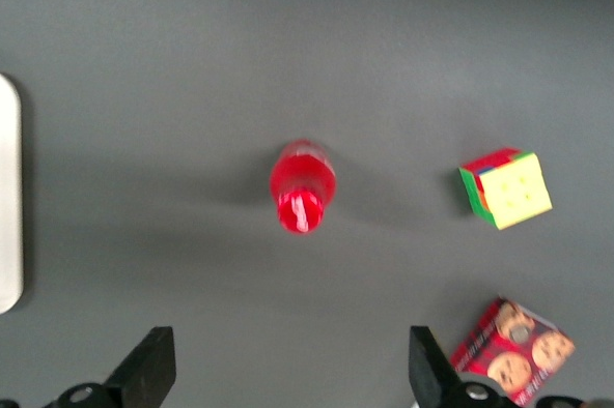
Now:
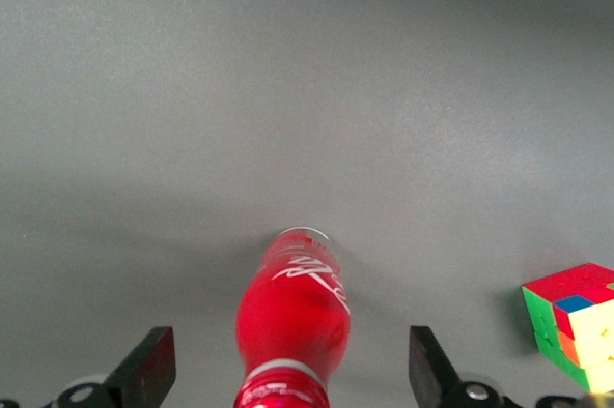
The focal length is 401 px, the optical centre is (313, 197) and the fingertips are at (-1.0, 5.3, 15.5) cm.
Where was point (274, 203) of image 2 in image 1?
[282, 123]
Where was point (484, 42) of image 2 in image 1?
out of view
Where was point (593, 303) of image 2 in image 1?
[496, 168]
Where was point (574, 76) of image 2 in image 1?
[488, 13]
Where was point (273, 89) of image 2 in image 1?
[274, 41]
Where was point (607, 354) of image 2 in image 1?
[506, 201]
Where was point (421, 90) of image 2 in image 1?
[379, 32]
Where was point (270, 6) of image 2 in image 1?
out of view
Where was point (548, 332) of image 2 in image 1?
[475, 196]
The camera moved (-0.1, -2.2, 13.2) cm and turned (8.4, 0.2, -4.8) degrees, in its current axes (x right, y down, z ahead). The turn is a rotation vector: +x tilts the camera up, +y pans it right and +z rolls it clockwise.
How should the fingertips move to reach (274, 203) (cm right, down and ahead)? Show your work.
Match in image 1: (282, 123)
Lens distortion: small
With the camera's turn undone = (282, 123) rotated by (-8.4, -0.2, 4.8) degrees = (285, 180)
Shift in y = 180 − 203 = -23 px
Pixels from centre = 180 − 197 = -17 px
Depth = (focal length × move down − pixels from centre × move ahead) ÷ shift = (401 × (-2.2) − (-17) × 13.2) ÷ (-23) = (-882.2 − (-224.4)) ÷ (-23) = -657.8 ÷ (-23) = 28.6 cm
Right of the camera = (x − centre x) × depth ÷ focal length = (274 − 313) × 28.6 ÷ 401 = -2.8 cm
Down from the camera = (y − centre y) × depth ÷ focal length = (203 − 197) × 28.6 ÷ 401 = 0.4 cm
Offset = (right, down, depth) − fingertips = (-2.8, 0.4, 28.6) − (-1.0, 5.3, 15.5) = (-1.8, -4.9, 13.1) cm
Would closing now pinch that exact spot? no
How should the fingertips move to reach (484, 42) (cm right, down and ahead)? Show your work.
Match in image 1: out of view, so can't triangulate
Estimated depth ≈ 27.5 cm
Right of the camera ≈ 11.9 cm
Down from the camera ≈ -10.7 cm
Offset = (right, down, depth) − fingertips = (11.9, -10.7, 27.5) − (-1.0, 5.3, 15.5) = (12.9, -16.0, 12.0) cm
Would closing now pinch that exact spot? no
